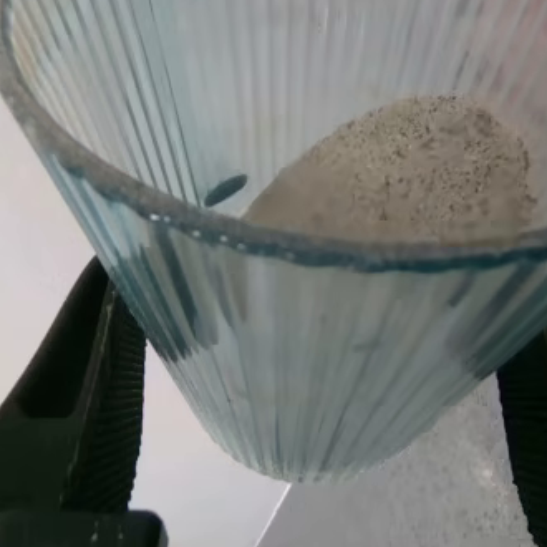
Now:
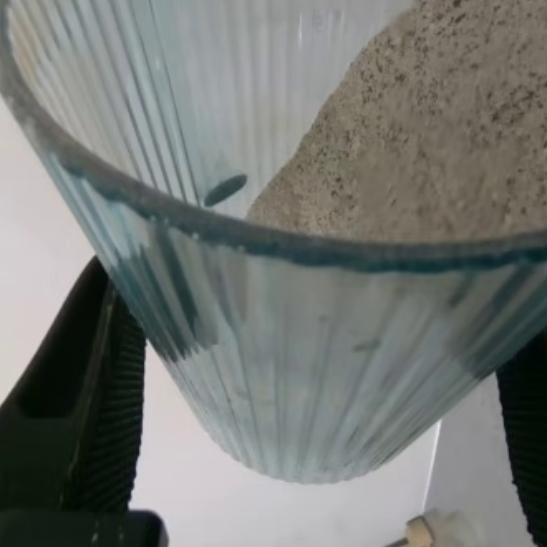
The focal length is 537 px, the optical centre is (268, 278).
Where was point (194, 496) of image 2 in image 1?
hidden
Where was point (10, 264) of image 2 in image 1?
out of view
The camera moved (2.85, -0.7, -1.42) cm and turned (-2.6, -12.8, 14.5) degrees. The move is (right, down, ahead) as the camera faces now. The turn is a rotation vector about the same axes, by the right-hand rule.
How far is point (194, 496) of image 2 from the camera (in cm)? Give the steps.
In image 1: hidden, so can't triangulate
Depth by eye: about 65.4 cm
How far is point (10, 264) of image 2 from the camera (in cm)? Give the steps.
In image 1: out of view, so can't triangulate
Depth by eye: about 38.9 cm
